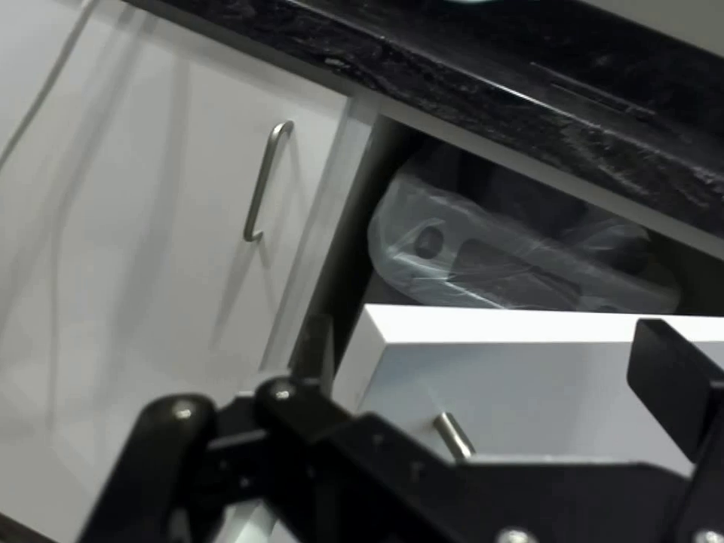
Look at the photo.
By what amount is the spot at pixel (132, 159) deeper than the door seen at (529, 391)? 12.0 inches
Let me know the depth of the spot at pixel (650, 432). 9.3 inches
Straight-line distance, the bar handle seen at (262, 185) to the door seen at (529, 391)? 12.4 inches
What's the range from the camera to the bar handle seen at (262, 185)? 18.0 inches
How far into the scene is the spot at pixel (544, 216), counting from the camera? 19.3 inches
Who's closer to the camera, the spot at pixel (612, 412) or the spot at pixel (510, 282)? the spot at pixel (612, 412)
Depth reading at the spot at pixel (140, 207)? 20.6 inches
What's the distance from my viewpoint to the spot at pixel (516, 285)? 19.7 inches
